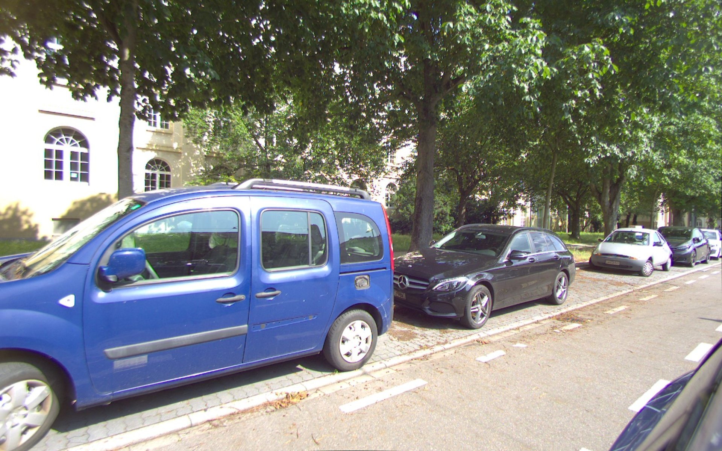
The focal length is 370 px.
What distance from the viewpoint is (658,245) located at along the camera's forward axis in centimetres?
1201

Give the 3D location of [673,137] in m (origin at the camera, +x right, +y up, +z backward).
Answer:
(15.94, 4.05, -18.75)

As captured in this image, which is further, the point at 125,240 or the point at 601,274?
the point at 601,274

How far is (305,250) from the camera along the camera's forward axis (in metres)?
4.23

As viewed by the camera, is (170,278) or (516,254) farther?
(516,254)

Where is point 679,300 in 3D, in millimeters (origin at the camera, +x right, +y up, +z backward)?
(6680, -1585, -7704)

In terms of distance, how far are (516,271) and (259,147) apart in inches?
776

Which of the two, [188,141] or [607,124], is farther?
[188,141]

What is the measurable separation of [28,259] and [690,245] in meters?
19.4

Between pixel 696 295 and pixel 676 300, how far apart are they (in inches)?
49.5

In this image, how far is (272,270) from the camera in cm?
457

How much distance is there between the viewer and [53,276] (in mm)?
2365

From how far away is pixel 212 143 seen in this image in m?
21.3

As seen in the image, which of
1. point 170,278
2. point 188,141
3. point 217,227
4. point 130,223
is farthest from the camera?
point 188,141

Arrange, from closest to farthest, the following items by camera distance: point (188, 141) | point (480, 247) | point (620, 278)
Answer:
point (480, 247)
point (620, 278)
point (188, 141)

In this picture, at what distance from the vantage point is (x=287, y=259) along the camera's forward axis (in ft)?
14.4

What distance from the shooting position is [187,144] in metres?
24.3

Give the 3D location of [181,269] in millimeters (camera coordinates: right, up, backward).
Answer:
(-2042, -538, -4348)

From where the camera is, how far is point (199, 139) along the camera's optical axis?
2471 centimetres

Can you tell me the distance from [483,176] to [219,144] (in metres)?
17.5

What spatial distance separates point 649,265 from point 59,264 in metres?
14.3

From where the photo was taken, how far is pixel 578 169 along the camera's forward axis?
90.5 feet

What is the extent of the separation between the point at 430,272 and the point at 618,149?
11.3 m
